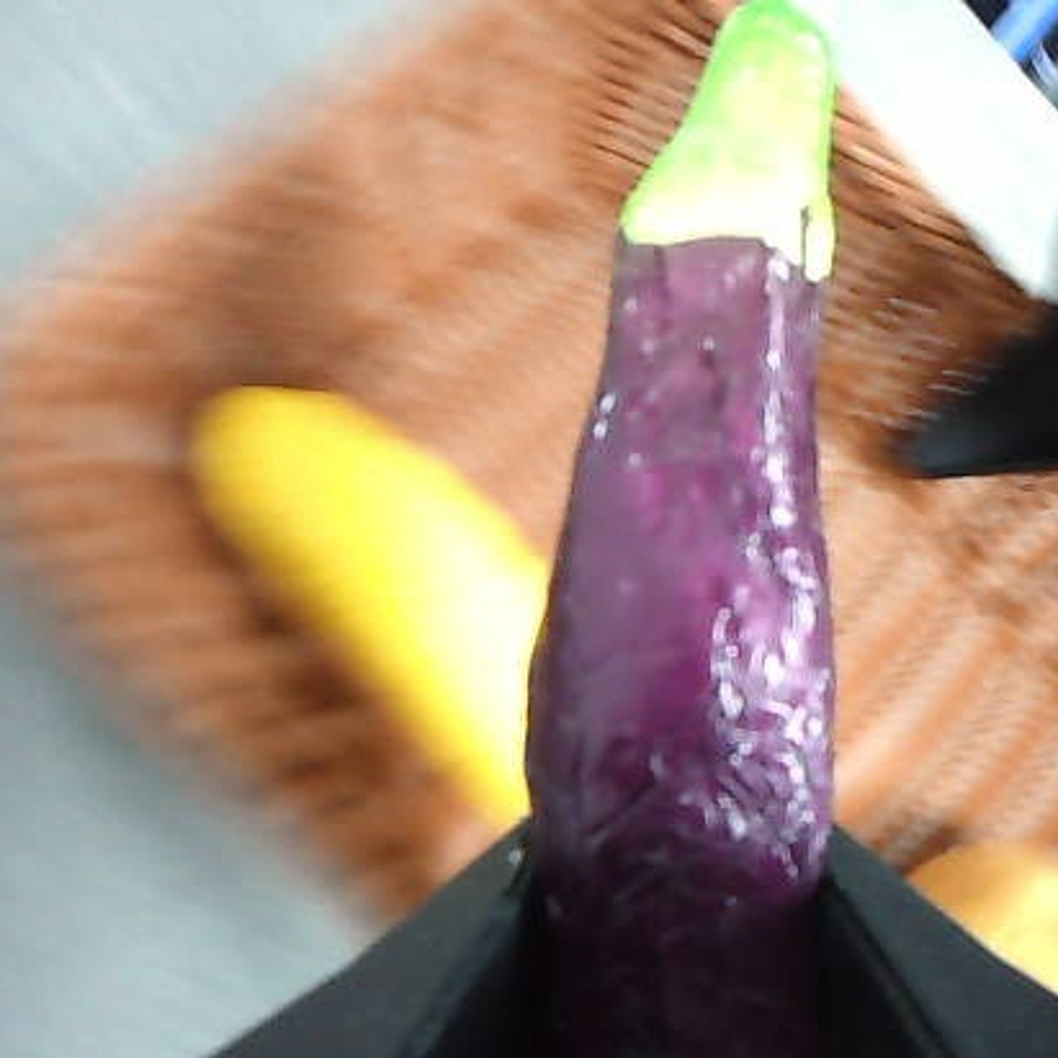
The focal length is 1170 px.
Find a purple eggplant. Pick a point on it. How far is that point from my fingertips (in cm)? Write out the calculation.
Where the fingertips would meet: pixel (672, 855), depth ≈ 13.3 cm
Purple eggplant: pixel (693, 698), depth ≈ 9.4 cm
Forward = object depth − fingertip depth = 9.4 − 13.3 = -3.9 cm
Right of the fingertips ≈ 0.2 cm
Down from the fingertips ≈ -2.0 cm
Distance = √(forward² + right² + down²) = √((-3.9)² + 0.2² + (-2.0)²) = 4.4 cm
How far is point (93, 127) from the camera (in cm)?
42.1
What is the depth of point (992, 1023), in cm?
7.5
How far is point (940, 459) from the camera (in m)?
0.320
